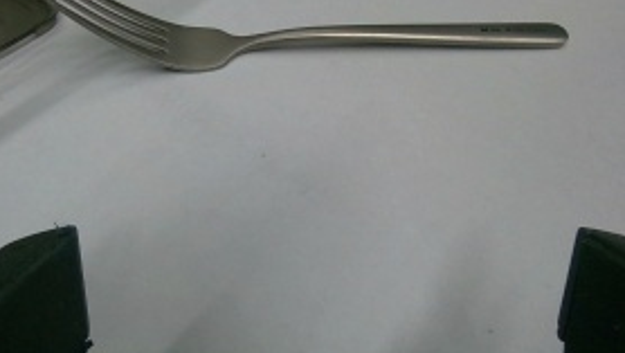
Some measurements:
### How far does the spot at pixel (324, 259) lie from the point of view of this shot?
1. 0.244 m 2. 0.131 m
2. 0.131 m

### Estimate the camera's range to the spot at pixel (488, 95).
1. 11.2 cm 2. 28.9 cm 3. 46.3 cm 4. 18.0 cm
4. 18.0 cm

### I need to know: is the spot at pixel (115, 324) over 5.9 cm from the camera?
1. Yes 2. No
1. Yes

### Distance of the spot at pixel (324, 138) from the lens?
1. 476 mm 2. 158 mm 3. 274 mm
2. 158 mm

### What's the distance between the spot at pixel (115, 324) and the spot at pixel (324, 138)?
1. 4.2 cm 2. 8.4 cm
2. 8.4 cm

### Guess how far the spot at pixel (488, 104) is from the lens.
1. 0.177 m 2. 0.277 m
1. 0.177 m

